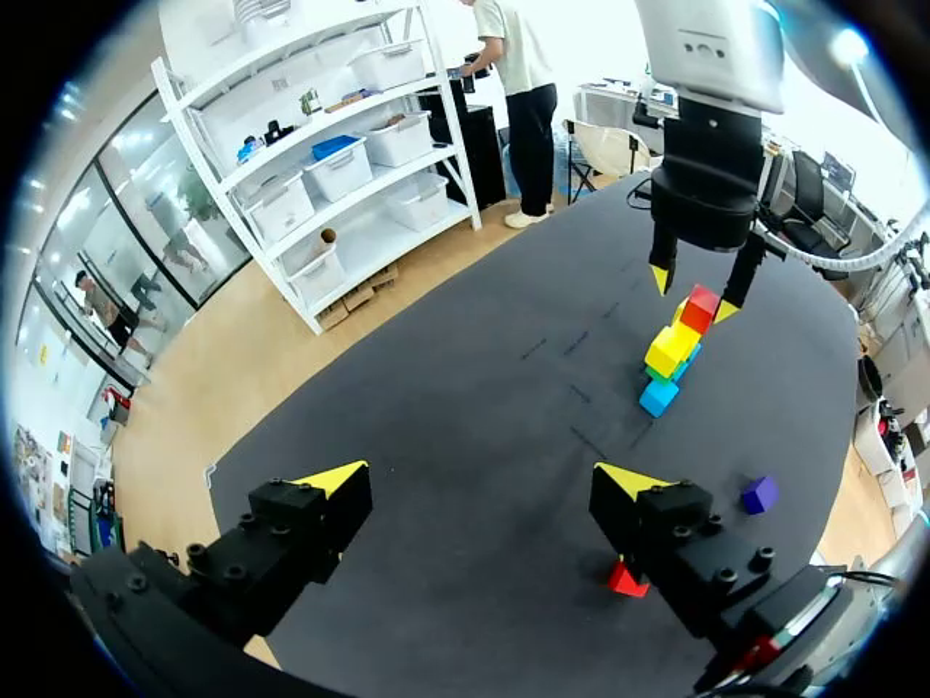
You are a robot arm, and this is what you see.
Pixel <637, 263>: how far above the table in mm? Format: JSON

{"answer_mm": 0}

